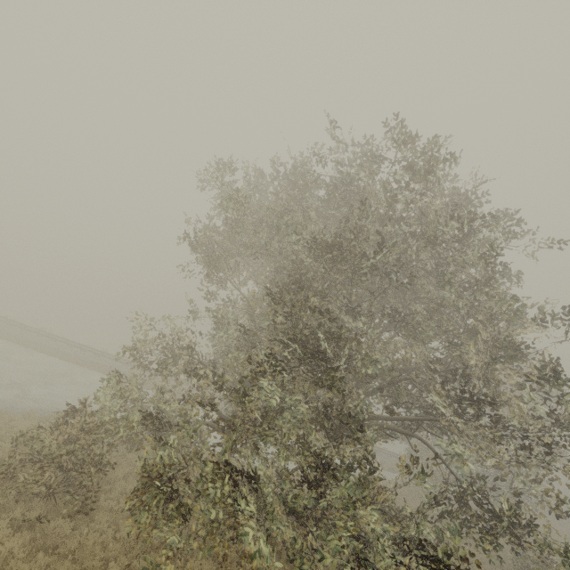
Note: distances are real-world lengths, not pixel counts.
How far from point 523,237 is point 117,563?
15.2 metres

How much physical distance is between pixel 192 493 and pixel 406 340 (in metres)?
8.14

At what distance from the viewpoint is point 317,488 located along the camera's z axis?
6922 mm

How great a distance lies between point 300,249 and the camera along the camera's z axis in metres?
9.17

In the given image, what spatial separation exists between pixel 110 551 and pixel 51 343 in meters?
25.7

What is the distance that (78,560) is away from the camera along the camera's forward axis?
7.68 meters

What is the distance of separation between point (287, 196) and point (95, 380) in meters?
23.4

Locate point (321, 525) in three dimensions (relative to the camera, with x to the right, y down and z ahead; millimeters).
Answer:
(1164, 7744, 9195)

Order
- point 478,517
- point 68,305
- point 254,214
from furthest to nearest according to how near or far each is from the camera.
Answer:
point 68,305, point 254,214, point 478,517

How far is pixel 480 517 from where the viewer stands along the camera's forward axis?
8102 millimetres

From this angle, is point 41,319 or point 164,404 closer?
point 164,404

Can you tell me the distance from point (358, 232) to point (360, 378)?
15.7 ft

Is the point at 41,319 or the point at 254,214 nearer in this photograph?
the point at 254,214

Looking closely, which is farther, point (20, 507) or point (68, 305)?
point (68, 305)

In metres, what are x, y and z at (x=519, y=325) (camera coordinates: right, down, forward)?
(6.77, 1.17, 8.23)

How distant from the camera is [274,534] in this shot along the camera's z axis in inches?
241

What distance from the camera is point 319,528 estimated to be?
9.11 meters

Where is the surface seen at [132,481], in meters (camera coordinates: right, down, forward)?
(-6.25, 8.03, 11.66)

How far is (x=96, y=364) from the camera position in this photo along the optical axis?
1048 inches

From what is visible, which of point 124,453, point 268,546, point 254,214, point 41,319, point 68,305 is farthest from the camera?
point 68,305

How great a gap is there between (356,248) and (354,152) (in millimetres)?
4372

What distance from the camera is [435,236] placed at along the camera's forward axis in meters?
7.73

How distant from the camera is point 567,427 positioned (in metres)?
7.37
